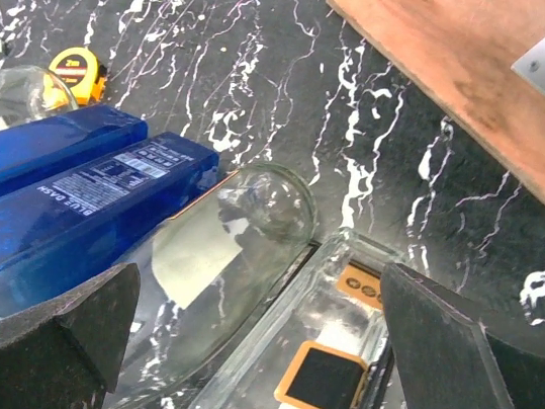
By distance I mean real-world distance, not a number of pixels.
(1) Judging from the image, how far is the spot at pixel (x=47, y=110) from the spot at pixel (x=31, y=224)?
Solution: Approx. 21.2 centimeters.
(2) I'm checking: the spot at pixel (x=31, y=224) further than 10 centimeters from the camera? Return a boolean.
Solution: True
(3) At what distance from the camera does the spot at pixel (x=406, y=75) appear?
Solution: Approx. 39.5 centimeters.
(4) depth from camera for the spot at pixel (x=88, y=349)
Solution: Approx. 10.5 centimeters.
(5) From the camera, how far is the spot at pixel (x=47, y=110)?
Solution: Approx. 41.0 centimeters.
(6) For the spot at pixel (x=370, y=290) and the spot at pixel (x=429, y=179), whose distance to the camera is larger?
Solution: The spot at pixel (x=429, y=179).
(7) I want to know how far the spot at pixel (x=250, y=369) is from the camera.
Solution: Approx. 21.0 centimeters.
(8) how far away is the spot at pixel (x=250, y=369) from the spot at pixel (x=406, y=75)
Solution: Approx. 29.9 centimeters.
